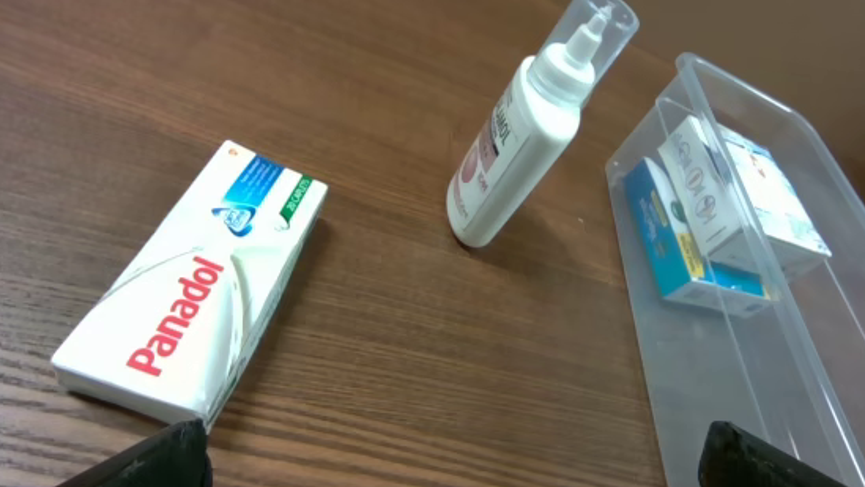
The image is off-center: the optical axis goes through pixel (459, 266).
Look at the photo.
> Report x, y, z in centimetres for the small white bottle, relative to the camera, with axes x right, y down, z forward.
(3.2, -6.1, 23.3)
